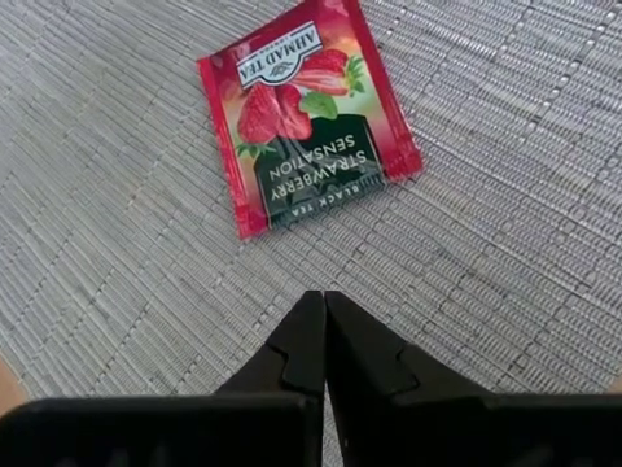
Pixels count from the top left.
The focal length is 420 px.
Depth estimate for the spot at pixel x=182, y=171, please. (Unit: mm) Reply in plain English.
From where the picture was taken, the spot at pixel x=182, y=171 is about 165 mm away.
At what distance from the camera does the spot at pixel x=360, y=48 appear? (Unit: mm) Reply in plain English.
The spot at pixel x=360, y=48 appears at a camera distance of 143 mm.
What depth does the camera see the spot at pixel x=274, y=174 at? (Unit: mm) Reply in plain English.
The z-distance from the camera to the spot at pixel x=274, y=174 is 147 mm.
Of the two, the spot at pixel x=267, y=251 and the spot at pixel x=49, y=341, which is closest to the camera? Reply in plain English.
From the camera's viewpoint, the closer of the spot at pixel x=267, y=251 and the spot at pixel x=49, y=341 is the spot at pixel x=267, y=251.
